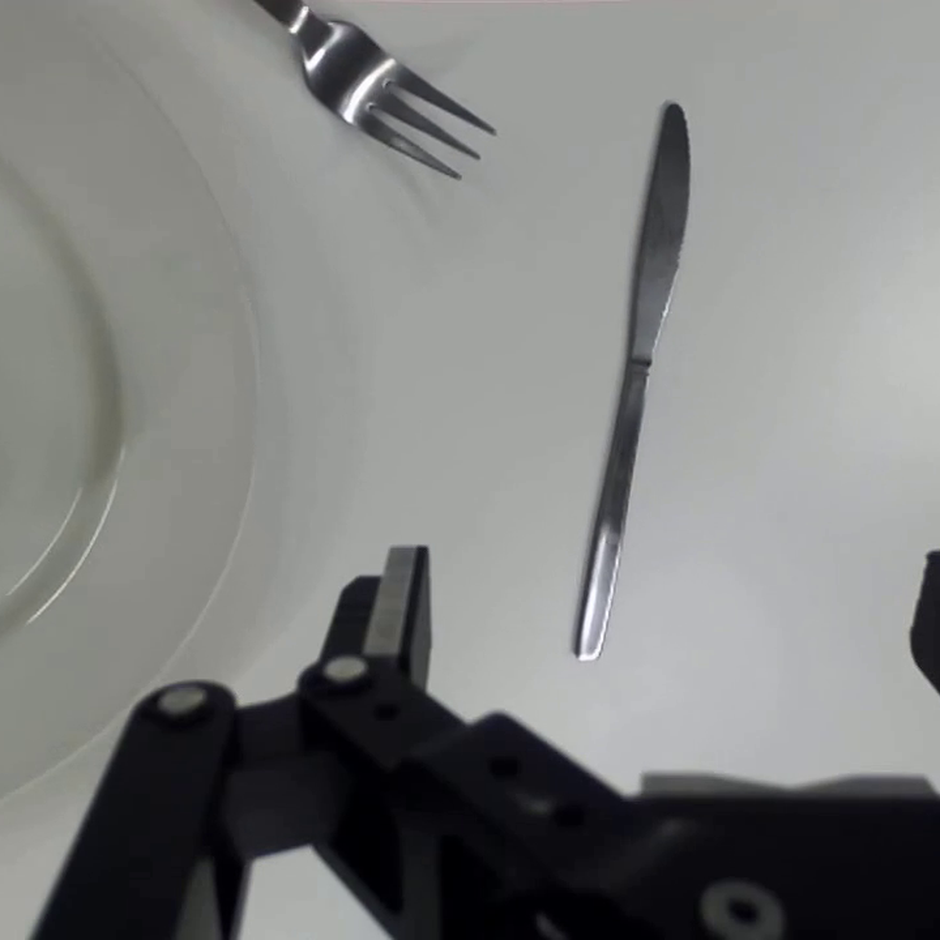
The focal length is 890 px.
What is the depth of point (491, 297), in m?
0.31
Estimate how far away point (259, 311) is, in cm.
28.4
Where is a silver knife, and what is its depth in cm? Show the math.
Pixel: (637, 366)
Opposite edges: (590, 659), (682, 109)
Size in pixels = √((682 − 590)² + (659 − 109)²) = 558 px
Physical size ≈ 20.9 cm
Depth = focal length × physical size / size in pixels = 890 × 20.9 / 558 = 33.3 cm
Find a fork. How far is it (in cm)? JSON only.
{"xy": [363, 85], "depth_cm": 27.6}
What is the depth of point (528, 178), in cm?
30.6
